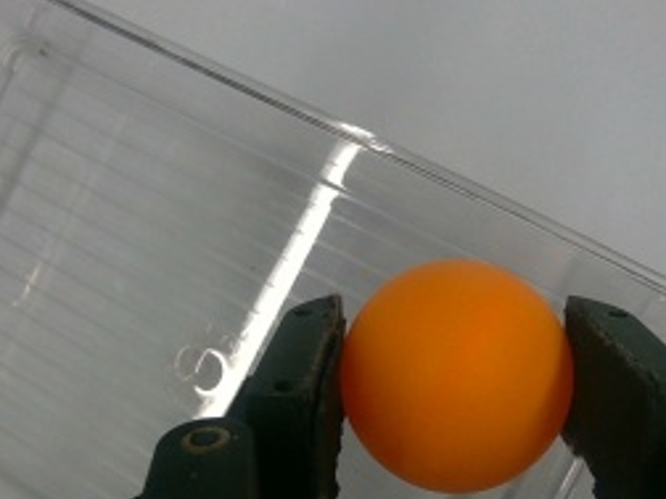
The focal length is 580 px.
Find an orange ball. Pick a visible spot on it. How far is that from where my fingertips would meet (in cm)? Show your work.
Where the fingertips would meet: pixel (453, 344), depth ≈ 11.4 cm
Orange ball: pixel (455, 355), depth ≈ 7.7 cm
Forward = object depth − fingertip depth = 7.7 − 11.4 = -3.7 cm
Right of the fingertips ≈ -0.3 cm
Down from the fingertips ≈ -0.1 cm
Total distance = √(forward² + right² + down²) = √((-3.7)² + (-0.3)² + (-0.1)²) = 3.7 cm
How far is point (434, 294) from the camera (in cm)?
8.4
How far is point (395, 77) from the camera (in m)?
0.199
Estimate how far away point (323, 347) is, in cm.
8.0
